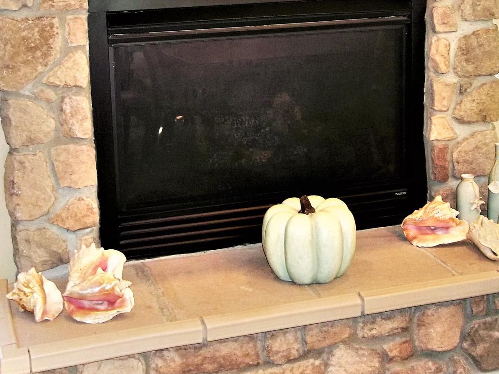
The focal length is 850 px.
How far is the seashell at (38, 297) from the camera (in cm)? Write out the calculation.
Opposite edges: (17, 275), (62, 310)
Real size ≈ 15.0 cm
Size in the image = √((62 - 17)² + (310 - 275)²) = 57 px
Distance = focal length · real size / size in the image = 850 · 15.0 / 57 = 223.7 cm
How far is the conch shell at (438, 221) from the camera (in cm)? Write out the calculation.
Opposite edges: (411, 243), (458, 212)
Real size ≈ 18.3 cm
Size in the image = √((458 - 411)² + (243 - 212)²) = 56 px
Distance = focal length · real size / size in the image = 850 · 18.3 / 56 = 277.8 cm
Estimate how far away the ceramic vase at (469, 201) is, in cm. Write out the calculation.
Opposite edges: (467, 173), (470, 223)
Real size ≈ 17.0 cm
Size in the image = √((470 - 467)² + (223 - 173)²) = 50 px
Distance = focal length · real size / size in the image = 850 · 17.0 / 50 = 289.0 cm
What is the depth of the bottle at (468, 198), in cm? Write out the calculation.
Opposite edges: (468, 173), (469, 223)
Real size ≈ 17.0 cm
Size in the image = √((469 - 468)² + (223 - 173)²) = 50 px
Distance = focal length · real size / size in the image = 850 · 17.0 / 50 = 289.0 cm
